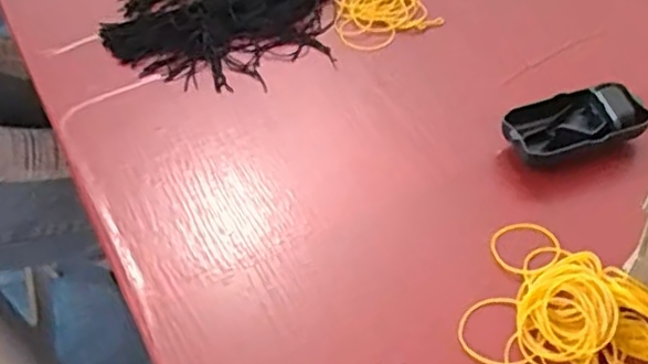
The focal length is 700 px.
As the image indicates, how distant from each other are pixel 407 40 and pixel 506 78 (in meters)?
0.10

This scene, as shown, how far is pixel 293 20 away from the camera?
2.012 ft

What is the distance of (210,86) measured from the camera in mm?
572

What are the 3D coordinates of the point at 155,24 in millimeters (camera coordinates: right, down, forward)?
(-138, -131, 611)

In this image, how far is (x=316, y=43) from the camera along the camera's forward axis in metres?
0.60

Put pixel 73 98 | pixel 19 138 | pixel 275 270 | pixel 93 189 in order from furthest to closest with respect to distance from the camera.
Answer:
pixel 19 138 > pixel 73 98 > pixel 93 189 > pixel 275 270

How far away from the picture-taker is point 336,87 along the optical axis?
1.842ft

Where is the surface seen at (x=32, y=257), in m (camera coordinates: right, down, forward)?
(-0.345, 0.091, 0.904)

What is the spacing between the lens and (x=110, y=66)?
23.45 inches

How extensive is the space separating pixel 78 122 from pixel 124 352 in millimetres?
812

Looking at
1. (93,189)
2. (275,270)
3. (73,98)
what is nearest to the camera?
(275,270)

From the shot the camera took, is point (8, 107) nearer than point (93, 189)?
No

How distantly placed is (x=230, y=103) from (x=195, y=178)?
8.4cm

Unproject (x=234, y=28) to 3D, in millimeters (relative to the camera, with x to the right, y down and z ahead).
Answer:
(-73, -129, 605)

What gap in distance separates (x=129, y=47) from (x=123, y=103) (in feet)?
0.19

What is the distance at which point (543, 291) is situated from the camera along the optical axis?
0.41 meters

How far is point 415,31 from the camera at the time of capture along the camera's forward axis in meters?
0.61

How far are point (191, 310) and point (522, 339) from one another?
0.645 ft

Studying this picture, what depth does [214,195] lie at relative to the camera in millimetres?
488

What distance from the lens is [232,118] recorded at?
545 mm

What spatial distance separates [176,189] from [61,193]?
0.42m
